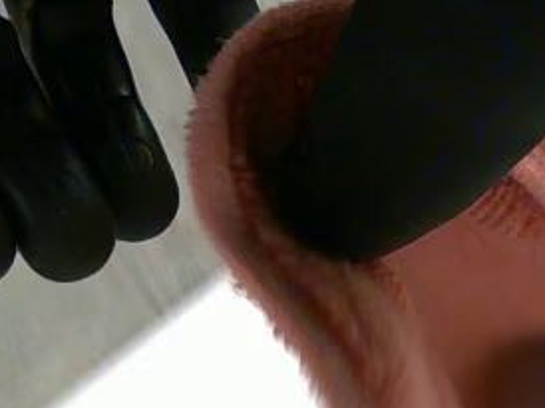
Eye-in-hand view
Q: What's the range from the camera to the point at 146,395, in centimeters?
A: 58.0 cm
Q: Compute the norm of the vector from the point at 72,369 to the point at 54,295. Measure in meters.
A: 0.070 m
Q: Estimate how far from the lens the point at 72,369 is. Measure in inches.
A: 26.6 in
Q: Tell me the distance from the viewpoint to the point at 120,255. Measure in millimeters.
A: 704 mm
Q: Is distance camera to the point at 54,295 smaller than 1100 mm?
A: Yes
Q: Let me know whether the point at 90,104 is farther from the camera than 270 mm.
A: No
